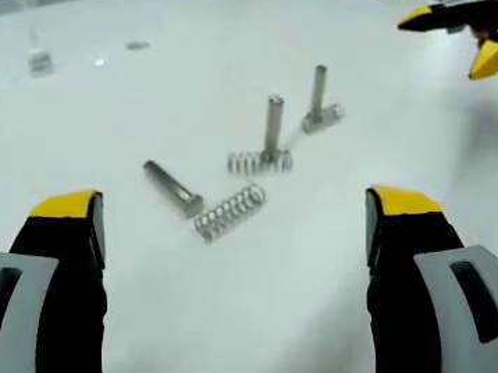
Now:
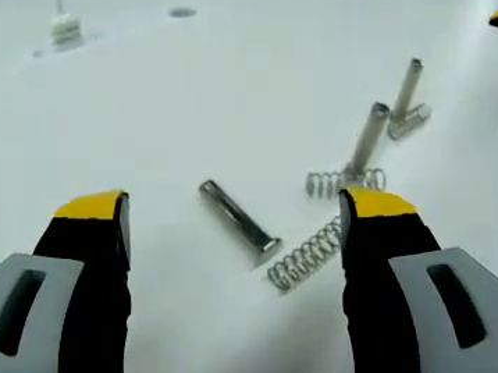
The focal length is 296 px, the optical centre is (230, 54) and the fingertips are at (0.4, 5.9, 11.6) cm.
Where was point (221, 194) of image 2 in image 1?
[158, 169]
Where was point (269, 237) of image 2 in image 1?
[193, 196]
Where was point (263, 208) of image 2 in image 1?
[192, 178]
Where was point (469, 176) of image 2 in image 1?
[380, 157]
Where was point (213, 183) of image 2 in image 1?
[152, 162]
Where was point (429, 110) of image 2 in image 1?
[343, 109]
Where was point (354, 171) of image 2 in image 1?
[267, 153]
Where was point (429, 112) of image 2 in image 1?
[343, 110]
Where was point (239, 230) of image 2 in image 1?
[171, 191]
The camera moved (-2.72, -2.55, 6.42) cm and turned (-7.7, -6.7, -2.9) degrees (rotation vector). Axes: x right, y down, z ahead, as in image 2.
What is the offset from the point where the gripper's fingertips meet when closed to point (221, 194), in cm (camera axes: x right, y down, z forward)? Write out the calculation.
Same point in image 1: (158, 169)
Lens distortion: large, but it mostly cancels out here
Without the rotation = (158, 169) rotated by (7.7, 6.7, 2.9) degrees = (192, 121)
Parallax in y = 121 - 194 = -73 px
Pixels from centre = 121 - 54 = 67 px
Depth = (focal length · move down - pixels from centre · move ahead) / parallax = (296 · (-2.55) - 67 · 6.42) / (-73) = (-754.8 - 430.14) / (-73) = -1184.94 / (-73) = 16.2 cm
Right of the camera ≈ -0.5 cm
Down from the camera ≈ 8.3 cm
Offset = (right, down, depth) - fingertips = (-0.5, 8.3, 16.2) - (0.4, 5.9, 11.6) = (-0.9, 2.4, 4.6) cm
Is that point where the fingertips would close? no
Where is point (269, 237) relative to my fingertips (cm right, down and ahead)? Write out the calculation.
Same point in image 1: (193, 196)
Lens distortion: too large to triangulate
Estimated depth ≈ 12.5 cm
Right of the camera ≈ 1.9 cm
Down from the camera ≈ 9.0 cm
Offset = (right, down, depth) - fingertips = (1.9, 9.0, 12.5) - (0.4, 5.9, 11.6) = (1.5, 3.1, 0.9) cm
Is that point where the fingertips would close? no
